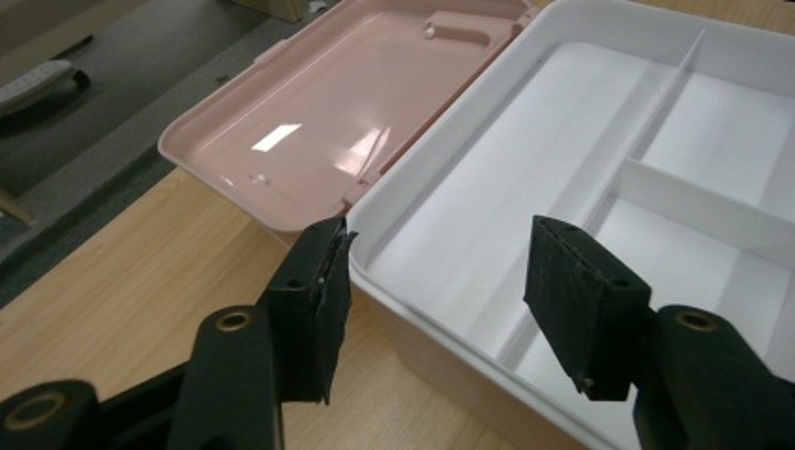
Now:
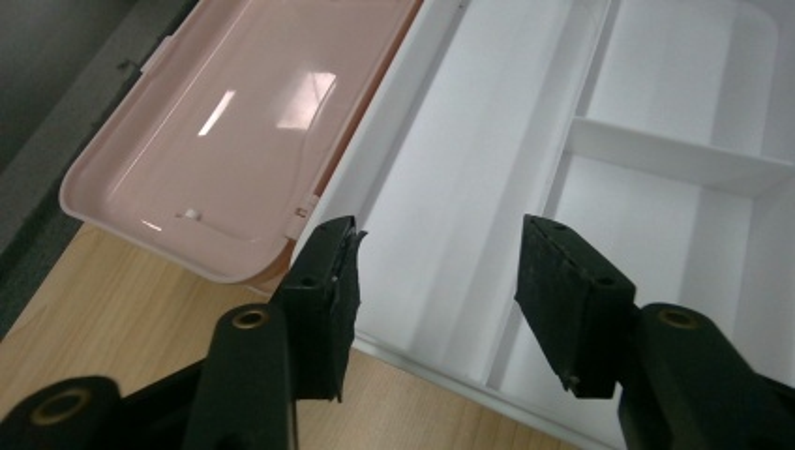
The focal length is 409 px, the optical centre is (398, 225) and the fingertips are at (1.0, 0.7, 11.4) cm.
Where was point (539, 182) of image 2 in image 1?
[581, 213]
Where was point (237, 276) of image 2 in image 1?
[290, 228]
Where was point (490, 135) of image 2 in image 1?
[543, 168]
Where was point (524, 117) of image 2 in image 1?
[578, 158]
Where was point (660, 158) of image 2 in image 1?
[703, 212]
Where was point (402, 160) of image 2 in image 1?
[455, 175]
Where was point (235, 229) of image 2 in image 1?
[295, 198]
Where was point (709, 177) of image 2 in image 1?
[750, 240]
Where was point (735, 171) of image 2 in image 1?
[776, 237]
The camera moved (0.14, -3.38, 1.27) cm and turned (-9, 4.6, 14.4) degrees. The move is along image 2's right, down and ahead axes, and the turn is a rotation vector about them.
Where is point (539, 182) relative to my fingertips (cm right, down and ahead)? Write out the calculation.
Match in image 1: (581, 213)
Lens distortion: small
Corrected for the turn = (581, 213) rotated by (9, -4.6, -14.4) degrees = (531, 109)
Shift in y = 109 - 182 = -73 px
Pixels from centre = 109 - 225 = -116 px
Depth = (focal length × move down - pixels from centre × move ahead) / shift = (409 × (-3.38) - (-116) × 1.27) / (-73) = (-1382.42 - (-147.32)) / (-73) = -1235.1 / (-73) = 16.9 cm
Right of the camera = (x - centre x) × depth / focal length = (539 - 398) × 16.9 / 409 = 5.8 cm
Down from the camera = (y - centre y) × depth / focal length = (182 - 225) × 16.9 / 409 = -1.8 cm
Offset = (right, down, depth) - fingertips = (5.8, -1.8, 16.9) - (1.0, 0.7, 11.4) = (4.8, -2.5, 5.5) cm
Between the fingers? no
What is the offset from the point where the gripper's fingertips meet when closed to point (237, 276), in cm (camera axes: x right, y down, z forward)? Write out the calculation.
Match in image 1: (290, 228)
Lens distortion: small
Corrected for the turn = (290, 228) rotated by (9, -4.6, -14.4) degrees = (250, 195)
Shift in y = 195 - 276 = -81 px
Pixels from centre = 195 - 225 = -30 px
Depth = (focal length × move down - pixels from centre × move ahead) / shift = (409 × (-3.38) - (-30) × 1.27) / (-81) = (-1382.42 - (-38.1)) / (-81) = -1344.32 / (-81) = 16.6 cm
Right of the camera = (x - centre x) × depth / focal length = (237 - 398) × 16.6 / 409 = -6.5 cm
Down from the camera = (y - centre y) × depth / focal length = (276 - 225) × 16.6 / 409 = 2.1 cm
Offset = (right, down, depth) - fingertips = (-6.5, 2.1, 16.6) - (1.0, 0.7, 11.4) = (-7.5, 1.4, 5.2) cm
Between the fingers? no
